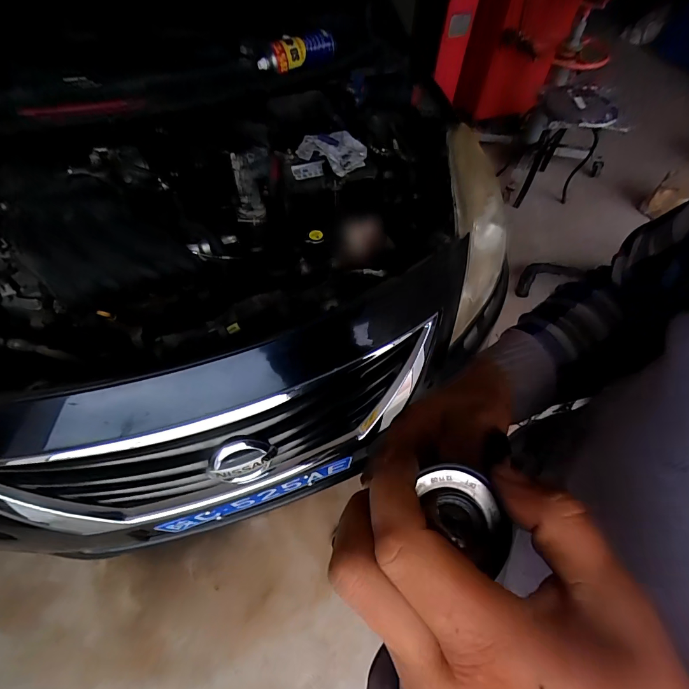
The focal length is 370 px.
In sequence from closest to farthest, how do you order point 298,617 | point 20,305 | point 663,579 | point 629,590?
1. point 629,590
2. point 663,579
3. point 20,305
4. point 298,617

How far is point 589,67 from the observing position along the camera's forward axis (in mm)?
1956

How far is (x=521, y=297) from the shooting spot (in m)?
1.70

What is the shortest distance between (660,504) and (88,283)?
3.101 feet

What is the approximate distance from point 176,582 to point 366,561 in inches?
51.61

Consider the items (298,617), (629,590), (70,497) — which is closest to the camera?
(629,590)

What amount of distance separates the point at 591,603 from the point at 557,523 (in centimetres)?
2.5

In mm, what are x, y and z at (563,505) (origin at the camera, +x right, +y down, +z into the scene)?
(82, 61, 139)

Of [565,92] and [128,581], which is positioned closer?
[128,581]

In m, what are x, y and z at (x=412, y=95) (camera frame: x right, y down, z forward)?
(0.172, -0.625, 0.928)

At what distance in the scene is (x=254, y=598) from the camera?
1080 millimetres

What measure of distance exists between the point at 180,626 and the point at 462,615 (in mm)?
1326

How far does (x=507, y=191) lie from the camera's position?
2069mm

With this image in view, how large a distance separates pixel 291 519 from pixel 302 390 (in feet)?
2.35

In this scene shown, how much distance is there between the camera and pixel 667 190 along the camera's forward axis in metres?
1.99

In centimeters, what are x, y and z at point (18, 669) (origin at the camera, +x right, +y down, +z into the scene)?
(-87.8, 87.6, 99.8)

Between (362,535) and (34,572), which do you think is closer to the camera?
(362,535)

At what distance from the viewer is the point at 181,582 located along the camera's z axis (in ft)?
3.75

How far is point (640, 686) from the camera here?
4.30 inches

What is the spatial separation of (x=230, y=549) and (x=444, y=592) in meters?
1.24

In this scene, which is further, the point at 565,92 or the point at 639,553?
the point at 565,92

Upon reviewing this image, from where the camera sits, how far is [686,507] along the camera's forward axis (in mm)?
167

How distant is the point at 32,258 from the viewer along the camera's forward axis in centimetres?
75.7
